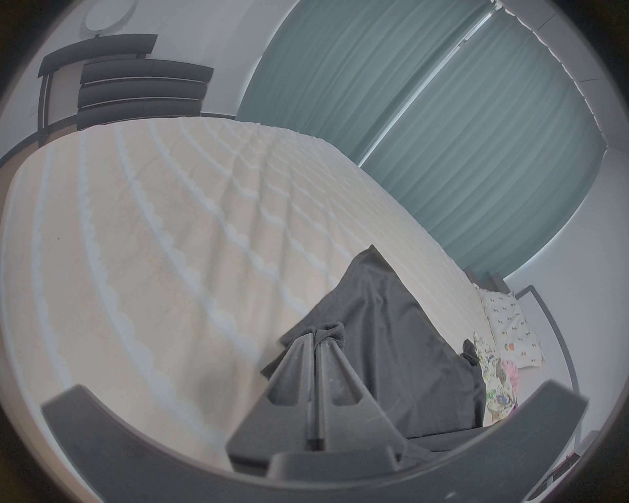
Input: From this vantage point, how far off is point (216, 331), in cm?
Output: 12.8 cm
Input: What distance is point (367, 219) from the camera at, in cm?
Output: 48.1 cm
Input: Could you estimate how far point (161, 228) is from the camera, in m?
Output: 0.150 m
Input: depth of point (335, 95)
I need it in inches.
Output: 45.0 in
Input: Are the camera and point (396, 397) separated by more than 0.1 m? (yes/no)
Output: yes
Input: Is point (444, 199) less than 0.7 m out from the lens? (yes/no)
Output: no
